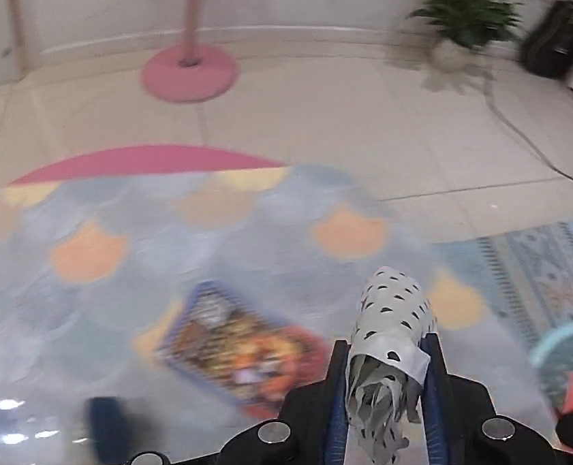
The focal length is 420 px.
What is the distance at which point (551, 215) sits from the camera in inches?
56.26

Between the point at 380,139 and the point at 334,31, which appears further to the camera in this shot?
the point at 334,31

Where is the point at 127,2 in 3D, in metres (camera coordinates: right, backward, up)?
(-0.673, -1.381, 0.875)

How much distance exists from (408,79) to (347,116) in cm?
44.4

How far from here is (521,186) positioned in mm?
1481

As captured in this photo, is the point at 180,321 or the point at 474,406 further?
the point at 180,321

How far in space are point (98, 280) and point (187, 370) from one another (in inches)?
3.64

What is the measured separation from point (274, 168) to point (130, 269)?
0.461ft

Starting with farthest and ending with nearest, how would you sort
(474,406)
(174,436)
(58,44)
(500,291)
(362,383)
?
(58,44) > (500,291) > (174,436) > (362,383) > (474,406)

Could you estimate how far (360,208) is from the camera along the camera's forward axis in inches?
13.06

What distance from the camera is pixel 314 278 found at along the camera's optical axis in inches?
11.61

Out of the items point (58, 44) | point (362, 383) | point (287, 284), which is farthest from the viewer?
point (58, 44)

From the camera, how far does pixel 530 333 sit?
0.67 meters

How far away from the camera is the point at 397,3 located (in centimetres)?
166.6

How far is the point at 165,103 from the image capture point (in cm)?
141.2

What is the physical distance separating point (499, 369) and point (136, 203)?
30.1 cm

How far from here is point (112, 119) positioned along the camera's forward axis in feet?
4.40

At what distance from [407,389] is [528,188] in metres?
1.68

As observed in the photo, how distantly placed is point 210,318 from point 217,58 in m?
1.51

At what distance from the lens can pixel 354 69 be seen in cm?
169.5

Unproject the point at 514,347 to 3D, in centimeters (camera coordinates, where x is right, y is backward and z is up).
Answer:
(17.5, -28.4, -9.1)

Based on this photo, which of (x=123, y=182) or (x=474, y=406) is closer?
(x=474, y=406)

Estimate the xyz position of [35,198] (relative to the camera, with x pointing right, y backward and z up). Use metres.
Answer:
(-0.207, -0.297, 0.028)
